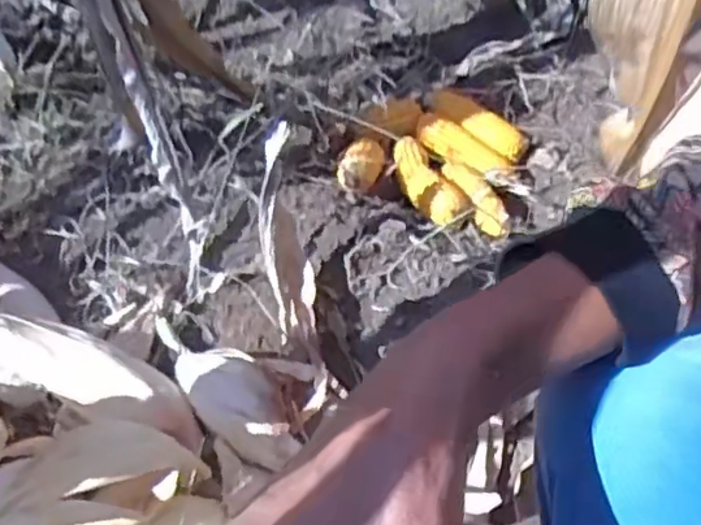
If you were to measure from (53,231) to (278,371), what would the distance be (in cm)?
30.4

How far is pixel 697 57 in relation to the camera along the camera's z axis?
22.14 inches

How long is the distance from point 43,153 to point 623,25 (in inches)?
26.02

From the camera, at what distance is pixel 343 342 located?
2.395ft

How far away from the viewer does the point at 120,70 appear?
2.405ft

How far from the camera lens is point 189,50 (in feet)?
2.665

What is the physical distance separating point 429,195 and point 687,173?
56.6 centimetres

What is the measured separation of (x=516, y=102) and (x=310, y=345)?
0.455 meters

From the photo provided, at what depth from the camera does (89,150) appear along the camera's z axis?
876 mm

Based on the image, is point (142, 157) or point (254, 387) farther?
point (142, 157)

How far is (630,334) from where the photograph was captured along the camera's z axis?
0.258m

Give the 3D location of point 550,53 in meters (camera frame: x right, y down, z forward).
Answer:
(0.269, -0.275, 0.975)

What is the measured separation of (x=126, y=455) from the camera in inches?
23.31

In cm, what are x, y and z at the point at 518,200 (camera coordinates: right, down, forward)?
(20.6, -7.4, 88.1)

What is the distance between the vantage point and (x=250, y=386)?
0.675 meters

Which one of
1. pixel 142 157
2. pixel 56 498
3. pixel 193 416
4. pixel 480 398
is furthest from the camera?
pixel 142 157

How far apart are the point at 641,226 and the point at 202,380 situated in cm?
49.6

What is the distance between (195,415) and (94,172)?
32.3 centimetres

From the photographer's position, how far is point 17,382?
715mm

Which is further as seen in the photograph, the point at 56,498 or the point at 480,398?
the point at 56,498

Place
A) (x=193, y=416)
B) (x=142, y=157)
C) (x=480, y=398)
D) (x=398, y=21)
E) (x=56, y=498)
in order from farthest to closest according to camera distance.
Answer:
(x=398, y=21), (x=142, y=157), (x=193, y=416), (x=56, y=498), (x=480, y=398)

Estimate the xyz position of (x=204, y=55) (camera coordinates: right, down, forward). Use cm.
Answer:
(-14.2, -20.8, 81.8)

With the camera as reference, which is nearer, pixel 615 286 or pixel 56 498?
pixel 615 286
